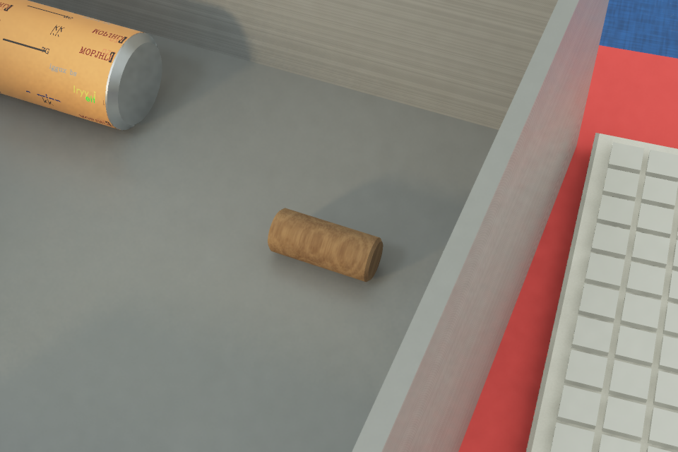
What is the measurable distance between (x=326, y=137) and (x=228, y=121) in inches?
2.18

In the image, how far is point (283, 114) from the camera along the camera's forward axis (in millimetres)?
589

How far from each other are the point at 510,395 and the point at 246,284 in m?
0.135

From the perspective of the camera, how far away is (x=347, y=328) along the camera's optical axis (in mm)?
496

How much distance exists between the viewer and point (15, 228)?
53.8 centimetres

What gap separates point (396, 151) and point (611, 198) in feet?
0.377

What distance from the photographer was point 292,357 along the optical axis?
0.487 m

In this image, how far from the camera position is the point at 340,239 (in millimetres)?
503

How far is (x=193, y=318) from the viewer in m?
0.501

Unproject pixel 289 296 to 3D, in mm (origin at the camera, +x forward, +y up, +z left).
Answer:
(509, -33, 23)

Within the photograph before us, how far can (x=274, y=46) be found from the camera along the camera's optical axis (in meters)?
0.601

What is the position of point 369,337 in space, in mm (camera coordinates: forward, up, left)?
(493, -51, -14)

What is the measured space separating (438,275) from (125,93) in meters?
0.297

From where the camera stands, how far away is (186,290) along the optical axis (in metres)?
0.512

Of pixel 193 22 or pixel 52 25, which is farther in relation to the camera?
pixel 193 22

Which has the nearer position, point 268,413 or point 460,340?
point 460,340

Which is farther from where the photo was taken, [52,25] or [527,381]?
[52,25]
